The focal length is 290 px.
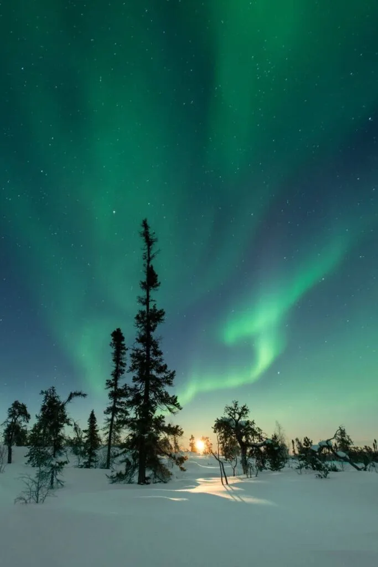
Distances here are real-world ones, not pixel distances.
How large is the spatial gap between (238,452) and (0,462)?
2925cm

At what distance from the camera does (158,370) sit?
68.8ft

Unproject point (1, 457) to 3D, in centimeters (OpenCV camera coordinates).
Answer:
(-1978, 1835, 3030)

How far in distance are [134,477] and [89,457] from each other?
15939 mm

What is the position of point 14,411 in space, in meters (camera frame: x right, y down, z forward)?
(-23.79, 17.35, 38.97)

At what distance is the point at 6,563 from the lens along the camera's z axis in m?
4.42

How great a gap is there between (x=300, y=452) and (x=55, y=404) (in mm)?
18528

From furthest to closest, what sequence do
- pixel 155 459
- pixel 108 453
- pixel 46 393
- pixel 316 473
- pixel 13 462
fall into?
pixel 13 462 → pixel 108 453 → pixel 46 393 → pixel 155 459 → pixel 316 473

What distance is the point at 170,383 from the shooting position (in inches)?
819

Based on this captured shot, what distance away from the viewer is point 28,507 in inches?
297

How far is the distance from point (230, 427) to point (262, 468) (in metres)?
4.02

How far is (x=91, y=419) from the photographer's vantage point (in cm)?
4356

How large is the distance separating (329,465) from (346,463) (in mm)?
19408

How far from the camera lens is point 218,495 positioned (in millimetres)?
10617

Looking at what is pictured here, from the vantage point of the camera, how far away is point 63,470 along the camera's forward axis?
26.7 metres

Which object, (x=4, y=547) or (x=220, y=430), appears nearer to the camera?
(x=4, y=547)

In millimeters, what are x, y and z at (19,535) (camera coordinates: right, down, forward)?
(-3212, 4781, 5434)

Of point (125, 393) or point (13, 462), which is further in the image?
point (13, 462)

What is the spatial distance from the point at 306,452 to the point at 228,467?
66.5 feet

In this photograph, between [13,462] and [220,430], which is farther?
[13,462]

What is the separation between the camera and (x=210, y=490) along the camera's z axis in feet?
41.1

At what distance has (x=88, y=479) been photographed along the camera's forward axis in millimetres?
24172

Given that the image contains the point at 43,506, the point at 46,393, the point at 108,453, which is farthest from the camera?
the point at 108,453
